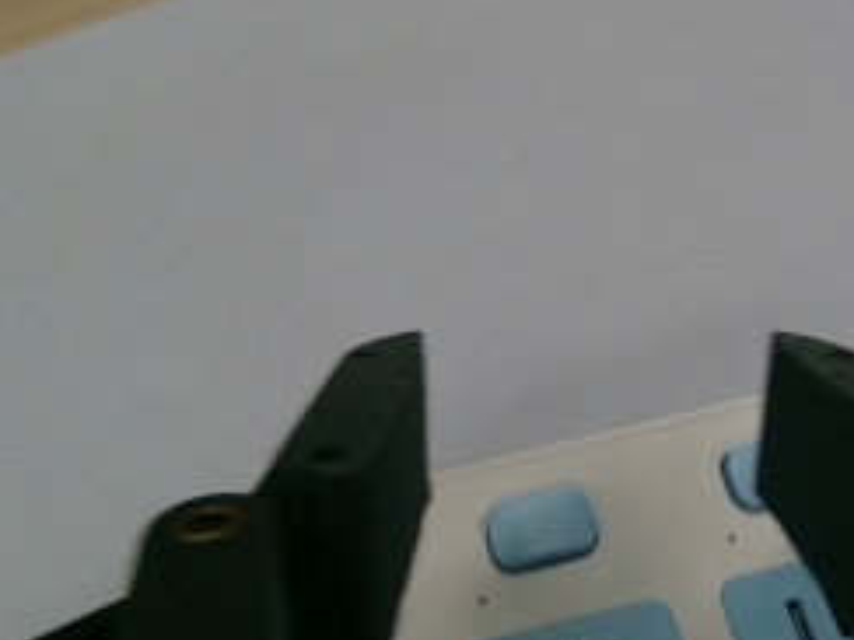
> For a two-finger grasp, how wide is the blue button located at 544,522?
1.3 centimeters
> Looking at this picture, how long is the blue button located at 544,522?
1.8 centimeters
